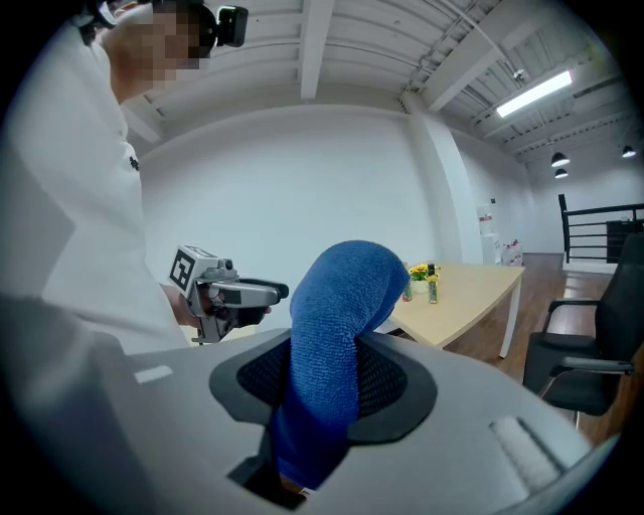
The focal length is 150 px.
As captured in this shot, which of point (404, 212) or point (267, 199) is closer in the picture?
point (267, 199)

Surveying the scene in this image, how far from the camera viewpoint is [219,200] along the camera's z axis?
1212mm

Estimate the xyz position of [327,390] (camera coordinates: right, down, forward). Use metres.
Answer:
(0.002, 0.078, 0.071)

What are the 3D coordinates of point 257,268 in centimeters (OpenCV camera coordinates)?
(-58.9, 11.0, 128.3)

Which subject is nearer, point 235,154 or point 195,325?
point 195,325

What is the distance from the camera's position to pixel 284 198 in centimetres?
130.1

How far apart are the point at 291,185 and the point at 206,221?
866 millimetres

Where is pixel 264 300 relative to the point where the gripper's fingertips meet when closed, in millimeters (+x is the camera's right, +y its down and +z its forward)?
(-74, 8, 88)

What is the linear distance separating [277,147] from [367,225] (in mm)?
1184

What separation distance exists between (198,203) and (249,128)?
93.9 centimetres

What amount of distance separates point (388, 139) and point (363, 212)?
1024mm

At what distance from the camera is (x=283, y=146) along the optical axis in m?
1.284

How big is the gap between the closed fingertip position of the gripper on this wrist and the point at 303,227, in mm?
1273

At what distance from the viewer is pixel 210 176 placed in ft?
3.891

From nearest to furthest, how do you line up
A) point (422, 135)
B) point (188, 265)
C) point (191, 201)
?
point (188, 265) → point (191, 201) → point (422, 135)

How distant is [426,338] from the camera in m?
0.452

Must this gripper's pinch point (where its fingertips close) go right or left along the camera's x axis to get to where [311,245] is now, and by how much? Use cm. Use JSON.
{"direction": "left", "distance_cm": 10.0}

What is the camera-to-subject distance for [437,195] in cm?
147.6

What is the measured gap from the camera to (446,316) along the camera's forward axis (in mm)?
529

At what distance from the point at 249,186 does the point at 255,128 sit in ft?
2.284

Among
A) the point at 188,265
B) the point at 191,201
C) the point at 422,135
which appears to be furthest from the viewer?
the point at 422,135

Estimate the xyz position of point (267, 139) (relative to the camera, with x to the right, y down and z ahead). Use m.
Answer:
(-0.566, -1.172, 1.257)

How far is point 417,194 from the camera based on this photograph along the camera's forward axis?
1.497 m

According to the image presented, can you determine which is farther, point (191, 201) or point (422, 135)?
point (422, 135)

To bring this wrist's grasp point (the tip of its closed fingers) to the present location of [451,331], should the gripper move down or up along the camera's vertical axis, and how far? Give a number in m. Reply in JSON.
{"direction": "down", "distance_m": 0.231}

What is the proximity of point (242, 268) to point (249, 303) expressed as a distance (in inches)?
48.88

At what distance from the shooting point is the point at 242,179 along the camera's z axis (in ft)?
4.059
